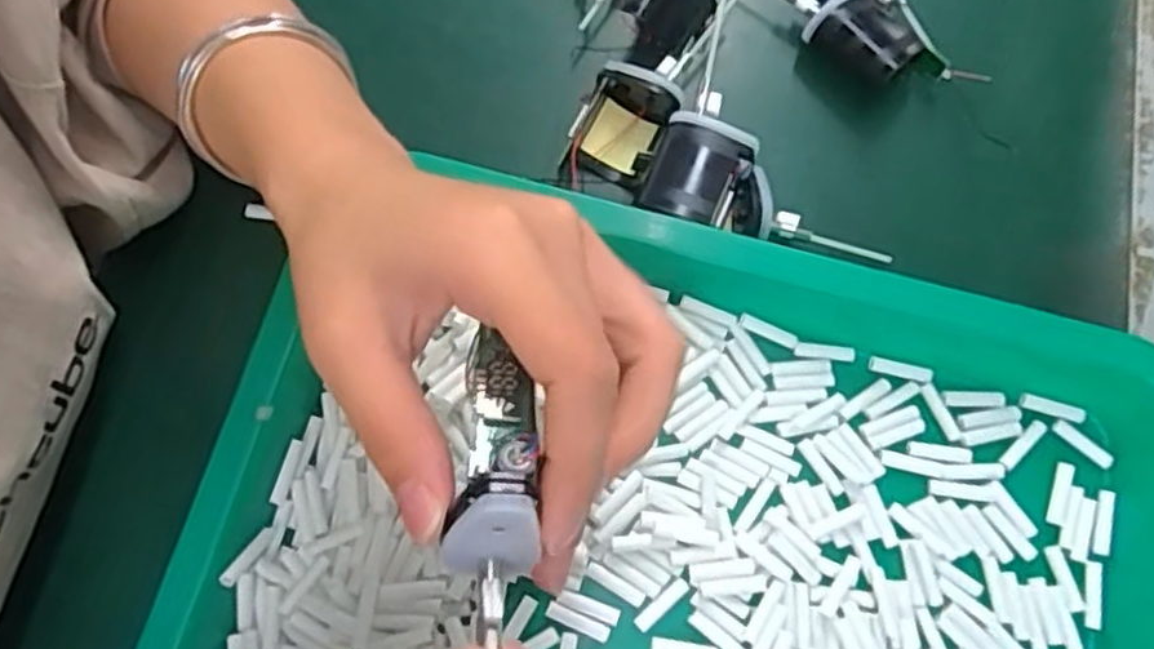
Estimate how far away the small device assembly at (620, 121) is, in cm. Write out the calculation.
Endpoints: (644, 68), (584, 189)
Real size ≈ 5.4 cm
Apparent size = √((644 - 584)² + (189 - 68)²) = 135 px
Focal length ≈ 890 px
Depth = focal length · real size / apparent size = 890 · 5.4 / 135 = 35.6 cm
